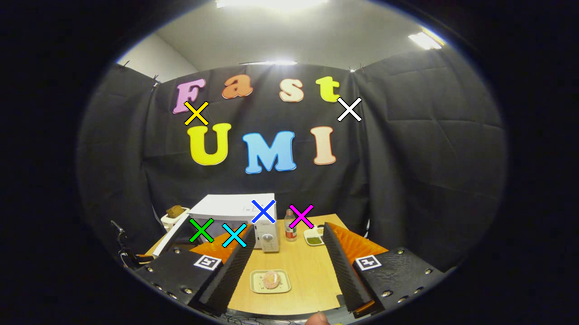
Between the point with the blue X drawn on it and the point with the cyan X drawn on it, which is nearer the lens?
Measured from the camera, the closer of the point with the cyan X drawn on it and the point with the blue X drawn on it is the point with the cyan X drawn on it.
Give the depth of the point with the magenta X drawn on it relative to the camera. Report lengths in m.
In this image, the depth of the point with the magenta X drawn on it is roughly 1.000 meters.
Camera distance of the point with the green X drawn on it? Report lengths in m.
The point with the green X drawn on it has a depth from the camera of 0.534 meters.
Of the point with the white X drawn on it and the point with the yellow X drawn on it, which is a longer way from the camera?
Comparing the point with the white X drawn on it with the point with the yellow X drawn on it, the object at greater depth is the point with the white X drawn on it.
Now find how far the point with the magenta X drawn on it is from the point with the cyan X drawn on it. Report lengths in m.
The point with the cyan X drawn on it and the point with the magenta X drawn on it sit about 0.959 meters from each other.
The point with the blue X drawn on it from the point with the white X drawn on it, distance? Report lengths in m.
The 3D distance between the point with the blue X drawn on it and the point with the white X drawn on it comes to 1.018 meters.
